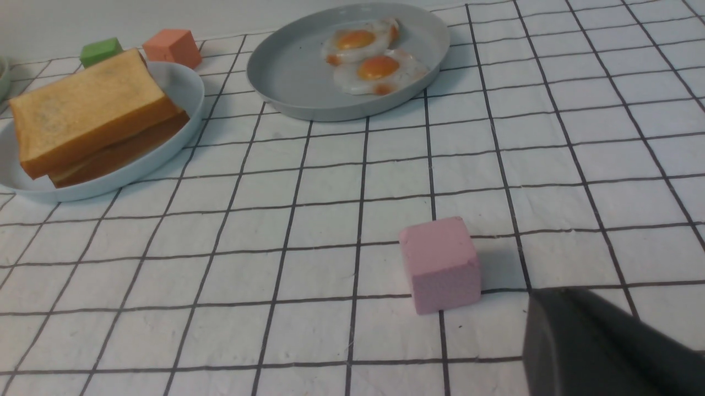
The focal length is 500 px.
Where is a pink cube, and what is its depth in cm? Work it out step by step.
Location: (442, 263)
Opposite edges: (432, 222), (451, 308)
Size in pixels = sqrt((451 - 432)^2 + (308 - 222)^2) = 88 px
Actual size ≈ 4.7 cm
Distance = focal length * actual size / size in pixels = 500 * 4.7 / 88 = 26.7 cm
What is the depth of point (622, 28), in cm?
44.2
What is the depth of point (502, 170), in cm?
33.9
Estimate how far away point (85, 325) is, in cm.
30.0
